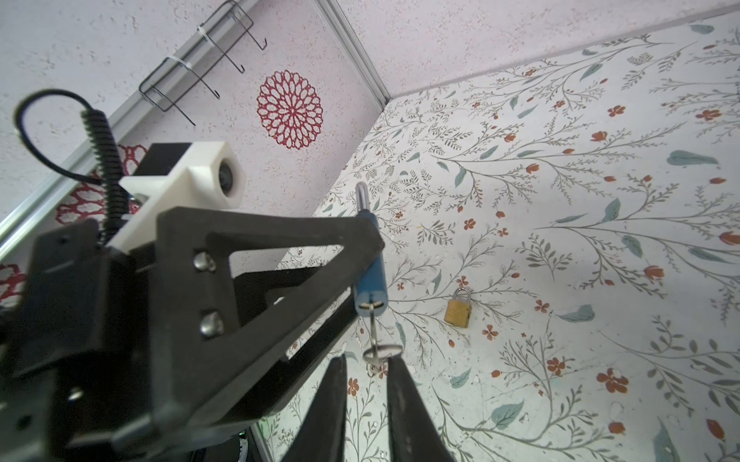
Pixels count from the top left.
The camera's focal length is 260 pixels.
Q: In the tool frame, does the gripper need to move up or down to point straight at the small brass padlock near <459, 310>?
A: down
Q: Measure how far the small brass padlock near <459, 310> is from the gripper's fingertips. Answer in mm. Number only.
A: 224
